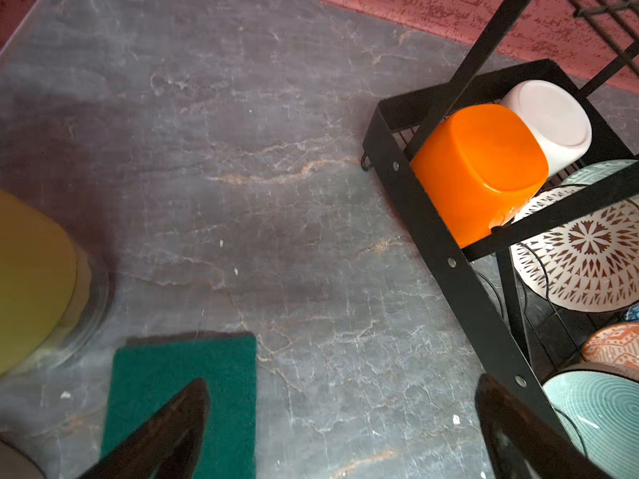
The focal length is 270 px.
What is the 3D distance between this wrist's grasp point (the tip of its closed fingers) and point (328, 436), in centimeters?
15.7

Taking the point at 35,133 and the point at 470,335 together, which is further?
the point at 35,133

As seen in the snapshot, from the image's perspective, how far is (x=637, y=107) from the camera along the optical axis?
42.9 cm

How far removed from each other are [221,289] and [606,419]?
0.36 metres

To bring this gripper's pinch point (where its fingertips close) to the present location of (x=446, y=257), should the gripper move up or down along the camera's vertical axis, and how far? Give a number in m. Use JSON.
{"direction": "up", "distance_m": 0.036}

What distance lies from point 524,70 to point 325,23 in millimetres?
270

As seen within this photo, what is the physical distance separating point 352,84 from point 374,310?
270 mm

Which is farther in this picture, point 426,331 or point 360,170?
point 360,170

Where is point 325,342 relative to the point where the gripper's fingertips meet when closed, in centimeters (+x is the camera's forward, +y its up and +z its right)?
(14.7, -3.5, -0.1)

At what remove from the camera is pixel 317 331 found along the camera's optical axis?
9.58 inches

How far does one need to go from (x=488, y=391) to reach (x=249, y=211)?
0.24 metres

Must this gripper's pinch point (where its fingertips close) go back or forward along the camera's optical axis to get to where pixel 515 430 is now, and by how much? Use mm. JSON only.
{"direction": "back", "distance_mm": 25}

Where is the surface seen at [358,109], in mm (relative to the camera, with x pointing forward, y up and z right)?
(337, 153, 50)

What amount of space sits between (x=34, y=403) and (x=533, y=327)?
422 mm

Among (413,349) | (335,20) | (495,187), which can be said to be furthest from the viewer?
(335,20)

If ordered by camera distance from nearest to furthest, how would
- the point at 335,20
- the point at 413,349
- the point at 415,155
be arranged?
the point at 415,155
the point at 413,349
the point at 335,20

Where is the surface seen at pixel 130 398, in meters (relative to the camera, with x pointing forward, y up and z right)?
(0.206, -0.107, -0.134)

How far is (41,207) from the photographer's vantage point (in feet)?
0.82

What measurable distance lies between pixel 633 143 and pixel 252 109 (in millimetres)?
593

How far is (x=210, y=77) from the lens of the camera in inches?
12.64

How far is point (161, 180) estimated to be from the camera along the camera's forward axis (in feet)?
0.89

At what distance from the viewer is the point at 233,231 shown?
0.26 metres

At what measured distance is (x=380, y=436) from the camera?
0.22m

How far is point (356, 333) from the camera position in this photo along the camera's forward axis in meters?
0.25

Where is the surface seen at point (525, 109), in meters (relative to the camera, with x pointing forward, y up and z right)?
(0.266, 0.129, 0.218)

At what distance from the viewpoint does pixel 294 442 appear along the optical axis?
214mm
